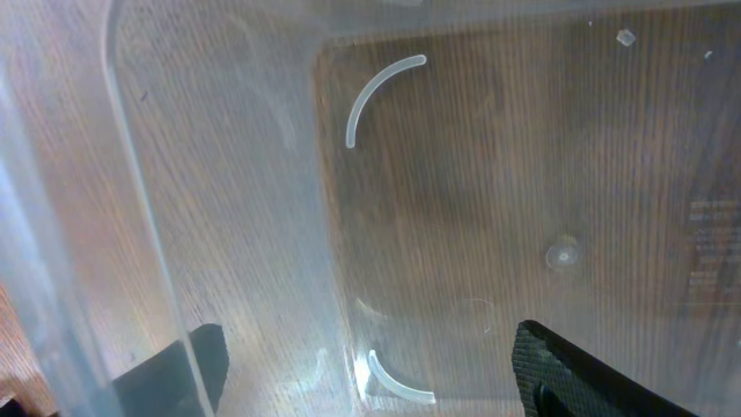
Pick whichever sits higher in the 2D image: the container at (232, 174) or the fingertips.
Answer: The container at (232, 174).
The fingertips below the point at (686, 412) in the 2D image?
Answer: No.
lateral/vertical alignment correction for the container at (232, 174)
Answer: Left: 53 mm, up: 21 mm.
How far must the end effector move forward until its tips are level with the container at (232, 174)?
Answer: ~63 mm.
